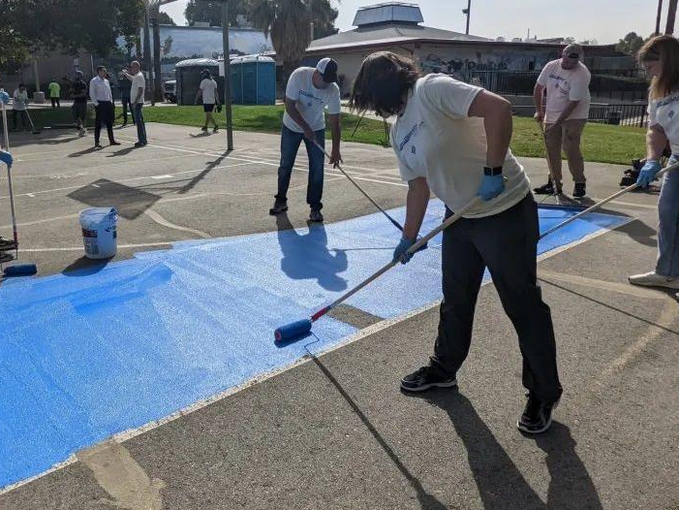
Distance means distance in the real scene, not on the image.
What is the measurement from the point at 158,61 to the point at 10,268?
28567 mm

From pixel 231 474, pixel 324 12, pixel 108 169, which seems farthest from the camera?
pixel 324 12

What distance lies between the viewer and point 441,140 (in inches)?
114

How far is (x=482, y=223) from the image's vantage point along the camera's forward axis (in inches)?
115

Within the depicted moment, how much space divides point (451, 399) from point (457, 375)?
0.30 meters

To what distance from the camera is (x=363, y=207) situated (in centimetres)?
785

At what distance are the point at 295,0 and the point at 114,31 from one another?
11720 millimetres

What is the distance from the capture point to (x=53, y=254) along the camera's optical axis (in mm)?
5549

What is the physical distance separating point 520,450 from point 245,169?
874 cm

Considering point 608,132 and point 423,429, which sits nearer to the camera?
point 423,429

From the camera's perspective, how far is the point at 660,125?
4.95m

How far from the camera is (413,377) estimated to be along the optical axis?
3423 millimetres

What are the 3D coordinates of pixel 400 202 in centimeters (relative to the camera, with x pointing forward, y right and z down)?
(827, 83, -77)

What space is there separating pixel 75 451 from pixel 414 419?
1.75 meters

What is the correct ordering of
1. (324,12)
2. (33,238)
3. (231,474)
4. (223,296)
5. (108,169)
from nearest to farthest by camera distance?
(231,474) → (223,296) → (33,238) → (108,169) → (324,12)

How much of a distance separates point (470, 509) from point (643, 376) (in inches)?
69.5

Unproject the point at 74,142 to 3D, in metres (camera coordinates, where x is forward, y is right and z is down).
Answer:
(15.00, -7.60, -3.24)

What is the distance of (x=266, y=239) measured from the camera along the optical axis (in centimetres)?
630

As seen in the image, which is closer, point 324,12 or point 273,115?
point 273,115

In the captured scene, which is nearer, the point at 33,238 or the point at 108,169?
the point at 33,238

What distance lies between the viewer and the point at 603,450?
3.00 meters

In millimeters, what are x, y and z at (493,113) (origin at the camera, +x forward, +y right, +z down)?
(2630, 667, -632)

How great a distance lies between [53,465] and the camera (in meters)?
2.51
